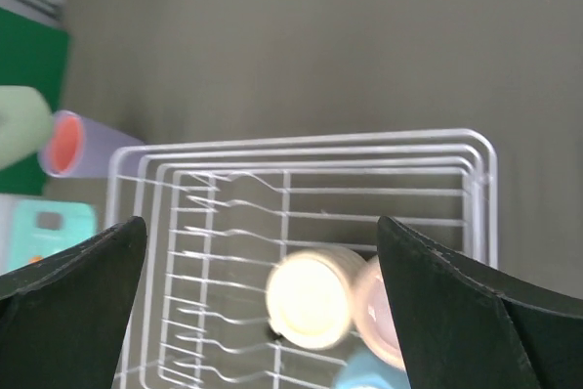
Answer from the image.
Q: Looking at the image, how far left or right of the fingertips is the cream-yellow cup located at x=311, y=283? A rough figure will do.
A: Close to 4 centimeters to the right.
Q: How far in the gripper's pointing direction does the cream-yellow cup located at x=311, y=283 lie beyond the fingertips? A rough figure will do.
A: 6 centimeters along the approach axis.
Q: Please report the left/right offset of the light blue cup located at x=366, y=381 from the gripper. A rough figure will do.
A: It comes to 7 centimeters to the right.
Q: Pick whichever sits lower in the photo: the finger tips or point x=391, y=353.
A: In the photo, point x=391, y=353 appears lower than the finger tips.
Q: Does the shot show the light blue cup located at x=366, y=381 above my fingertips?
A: No.
